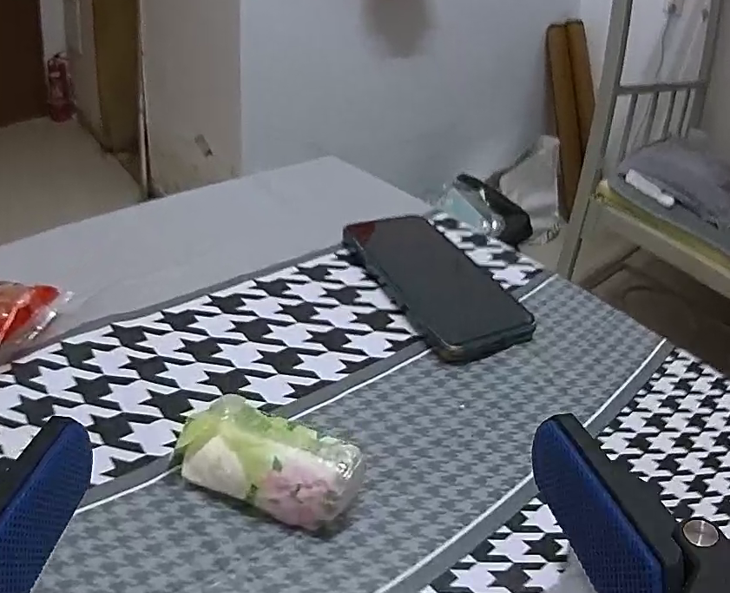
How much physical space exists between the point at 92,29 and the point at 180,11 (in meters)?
1.251

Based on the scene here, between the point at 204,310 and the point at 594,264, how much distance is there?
5.581 feet

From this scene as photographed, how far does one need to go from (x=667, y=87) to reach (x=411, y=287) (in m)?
1.506

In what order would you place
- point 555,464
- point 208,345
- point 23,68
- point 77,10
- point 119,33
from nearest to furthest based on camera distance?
point 555,464 < point 208,345 < point 119,33 < point 77,10 < point 23,68

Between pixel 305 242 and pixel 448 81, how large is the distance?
1.460m

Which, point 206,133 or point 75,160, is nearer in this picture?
point 206,133

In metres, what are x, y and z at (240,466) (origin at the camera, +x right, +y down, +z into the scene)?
(-0.053, 0.074, 0.219)

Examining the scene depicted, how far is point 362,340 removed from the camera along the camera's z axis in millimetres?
337

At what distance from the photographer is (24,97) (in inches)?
114.84

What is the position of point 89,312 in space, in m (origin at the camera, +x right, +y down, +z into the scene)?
(-0.186, 0.013, 0.330)

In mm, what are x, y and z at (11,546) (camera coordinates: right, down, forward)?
(-56, 43, 67)

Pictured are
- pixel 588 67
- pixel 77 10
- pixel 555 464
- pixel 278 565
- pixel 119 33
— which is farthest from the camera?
pixel 77 10

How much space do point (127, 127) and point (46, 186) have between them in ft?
1.759

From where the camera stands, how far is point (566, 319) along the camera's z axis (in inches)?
14.62

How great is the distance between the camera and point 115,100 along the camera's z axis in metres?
2.378

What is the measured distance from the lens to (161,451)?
0.248m

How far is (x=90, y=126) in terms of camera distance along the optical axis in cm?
275.8

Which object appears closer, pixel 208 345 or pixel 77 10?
pixel 208 345

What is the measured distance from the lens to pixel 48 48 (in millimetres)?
2851

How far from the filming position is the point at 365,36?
4.539 feet

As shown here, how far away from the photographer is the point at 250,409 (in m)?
0.233

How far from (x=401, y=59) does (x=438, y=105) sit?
257mm

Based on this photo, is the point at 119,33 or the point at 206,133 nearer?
the point at 206,133
